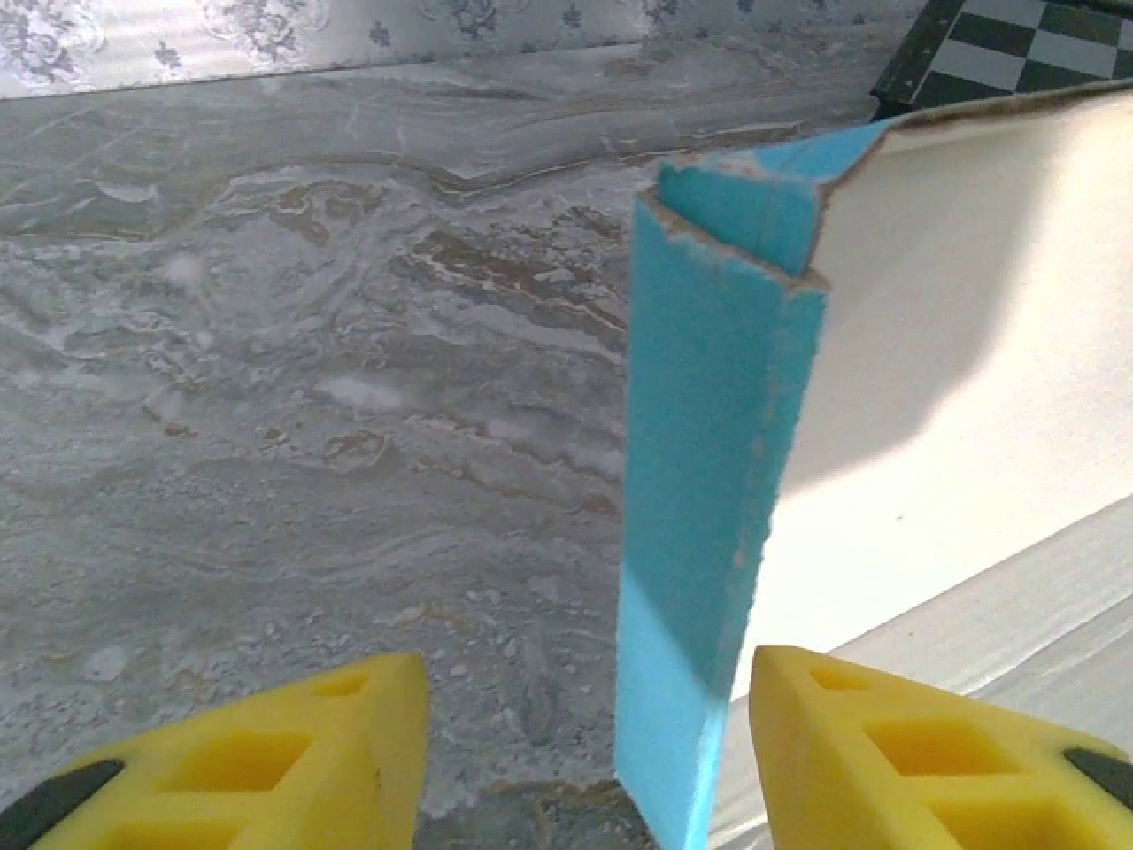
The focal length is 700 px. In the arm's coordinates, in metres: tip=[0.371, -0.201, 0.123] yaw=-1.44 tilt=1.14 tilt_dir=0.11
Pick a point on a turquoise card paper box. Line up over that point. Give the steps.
Turquoise card paper box: at (730, 293)
Where the gripper would land: (561, 833)
Error right in the picture ≈ 0.012 m
Error up in the picture ≈ 0.023 m
Picture right, in the arm's axes = (cos(yaw), sin(yaw)) = (cos(-1.44), sin(-1.44)) = (0.130, -0.991)
Picture up, in the arm's axes = (-sin(yaw), cos(yaw)) = (0.991, 0.130)
Move = error right × picture right + error up × picture up = 0.012 × (0.130, -0.991) + 0.023 × (0.991, 0.130) = (0.024, -0.009) m
Goal = tip + move = (0.371, -0.201) + (0.024, -0.009) = (0.395, -0.210) m
Length of the move = √(0.024² + (-0.009)²) = 0.026 m
Lined up before moving (within 0.02 m)? 0.026 ≥ 0.02, so no
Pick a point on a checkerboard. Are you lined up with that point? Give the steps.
Checkerboard: at (969, 48)
Where the gripper would land: (561, 833)
Error right in the picture ≈ 0.201 m
Error up in the picture ≈ 0.347 m
Picture right, in the arm's axes = (cos(yaw), sin(yaw)) = (cos(-1.44), sin(-1.44)) = (0.130, -0.991)
Picture up, in the arm's axes = (-sin(yaw), cos(yaw)) = (0.991, 0.130)
Move = error right × picture right + error up × picture up = 0.201 × (0.130, -0.991) + 0.347 × (0.991, 0.130) = (0.370, -0.154) m
Goal = tip + move = (0.371, -0.201) + (0.370, -0.154) = (0.741, -0.355) m
Length of the move = √(0.370² + (-0.154)²) = 0.401 m
Lined up (within 0.02 m)? 0.401 ≥ 0.02, so no
